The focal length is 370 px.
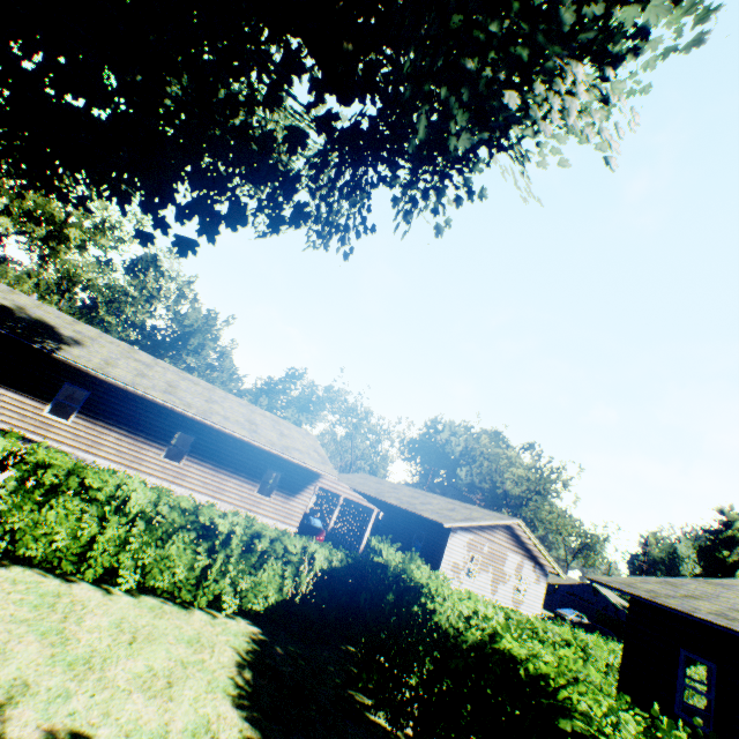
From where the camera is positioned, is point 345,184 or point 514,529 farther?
point 514,529

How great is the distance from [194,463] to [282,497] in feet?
16.5

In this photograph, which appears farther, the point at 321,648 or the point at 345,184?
the point at 321,648

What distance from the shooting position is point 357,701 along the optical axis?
318 inches

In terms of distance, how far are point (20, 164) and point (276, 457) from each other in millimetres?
15762

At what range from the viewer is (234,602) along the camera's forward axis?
9625mm

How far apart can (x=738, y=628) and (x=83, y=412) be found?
23.2 m

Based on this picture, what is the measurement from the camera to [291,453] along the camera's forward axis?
20266 mm

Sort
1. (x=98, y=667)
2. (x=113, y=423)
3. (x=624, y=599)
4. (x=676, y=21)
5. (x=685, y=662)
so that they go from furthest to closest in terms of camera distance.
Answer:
(x=624, y=599) > (x=113, y=423) > (x=685, y=662) > (x=676, y=21) > (x=98, y=667)

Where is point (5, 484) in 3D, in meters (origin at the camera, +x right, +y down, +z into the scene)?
(-7.42, 2.34, 7.53)

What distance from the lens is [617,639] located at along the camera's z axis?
36.6m

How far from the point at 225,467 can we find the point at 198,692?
1381 centimetres

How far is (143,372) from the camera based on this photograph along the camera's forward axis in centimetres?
1902

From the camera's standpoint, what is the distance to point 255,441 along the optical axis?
62.1ft

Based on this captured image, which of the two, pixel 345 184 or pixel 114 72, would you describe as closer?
pixel 345 184

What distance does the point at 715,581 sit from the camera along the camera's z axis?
1352cm

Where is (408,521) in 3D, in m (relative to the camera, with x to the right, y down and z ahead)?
(2.77, 10.86, 26.42)

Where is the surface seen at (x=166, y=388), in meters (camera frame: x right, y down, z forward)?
(-10.26, 0.96, 18.70)

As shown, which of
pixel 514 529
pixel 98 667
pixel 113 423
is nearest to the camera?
pixel 98 667

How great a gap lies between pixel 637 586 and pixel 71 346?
2427cm

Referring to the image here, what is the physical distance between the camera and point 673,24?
7410 millimetres

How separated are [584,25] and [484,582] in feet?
87.2

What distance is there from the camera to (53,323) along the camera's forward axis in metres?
18.2
